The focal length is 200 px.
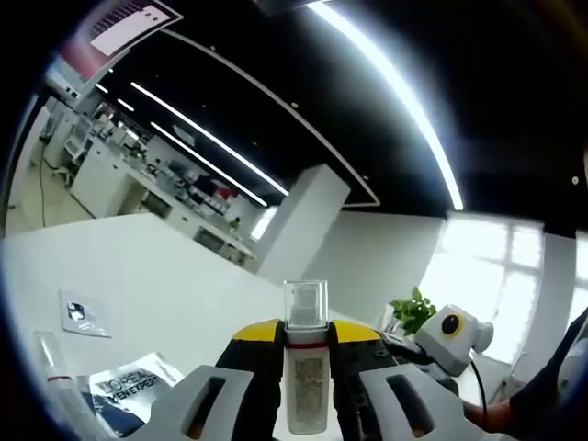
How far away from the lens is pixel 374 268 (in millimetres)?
3035

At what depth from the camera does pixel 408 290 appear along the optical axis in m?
2.377

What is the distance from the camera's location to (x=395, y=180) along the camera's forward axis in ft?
9.015

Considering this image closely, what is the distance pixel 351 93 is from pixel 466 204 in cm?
231.4

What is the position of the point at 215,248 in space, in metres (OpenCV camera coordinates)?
(-1.493, 0.276, 3.086)

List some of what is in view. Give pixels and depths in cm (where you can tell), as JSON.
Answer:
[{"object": "slim clear tube", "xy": [54, 386]}, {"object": "white table", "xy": [155, 267], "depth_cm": 32.0}, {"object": "small white sachet", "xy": [79, 312]}, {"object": "small white bottle", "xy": [306, 381], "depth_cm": 10.2}]

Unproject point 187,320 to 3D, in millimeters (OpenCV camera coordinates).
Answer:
(-179, 136, 242)

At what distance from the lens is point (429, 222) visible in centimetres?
265.1

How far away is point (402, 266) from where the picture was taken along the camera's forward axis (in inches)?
104.20

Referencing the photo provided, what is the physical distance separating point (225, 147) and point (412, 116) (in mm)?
4182

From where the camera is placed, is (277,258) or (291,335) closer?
(291,335)

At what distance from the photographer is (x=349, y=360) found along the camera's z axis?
0.071m

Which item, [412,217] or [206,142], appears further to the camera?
[206,142]

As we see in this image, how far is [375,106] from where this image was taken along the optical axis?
1.798 metres

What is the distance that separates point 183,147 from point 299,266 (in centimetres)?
480.2

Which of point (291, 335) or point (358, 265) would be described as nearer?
point (291, 335)

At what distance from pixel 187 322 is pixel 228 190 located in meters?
5.312

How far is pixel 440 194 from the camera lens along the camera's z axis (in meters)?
2.374
